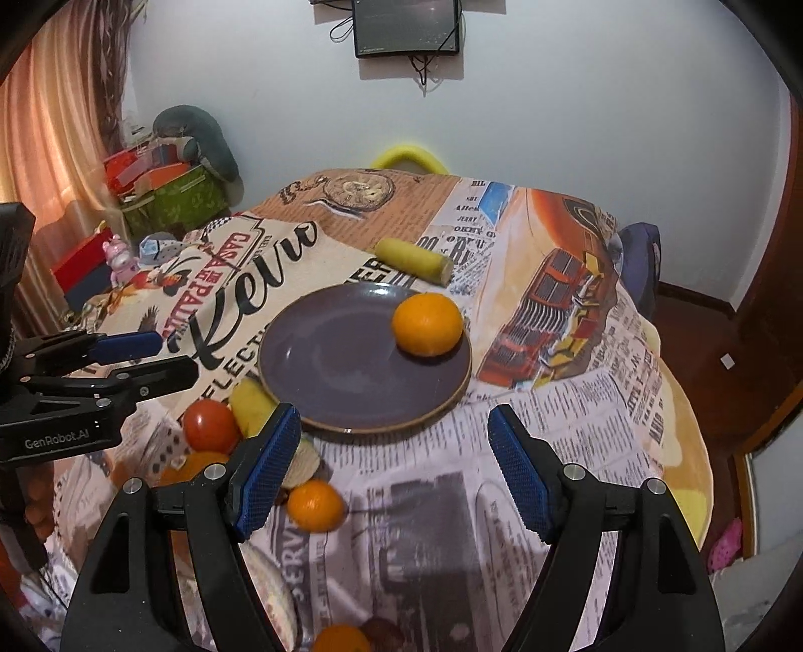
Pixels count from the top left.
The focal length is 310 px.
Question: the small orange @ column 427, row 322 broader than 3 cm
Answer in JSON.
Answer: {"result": true}

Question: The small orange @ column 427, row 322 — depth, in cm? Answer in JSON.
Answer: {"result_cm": 26.8}

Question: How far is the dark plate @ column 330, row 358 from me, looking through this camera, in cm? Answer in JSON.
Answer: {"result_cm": 28.7}

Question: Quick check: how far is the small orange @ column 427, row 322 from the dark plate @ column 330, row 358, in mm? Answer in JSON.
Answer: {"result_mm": 97}

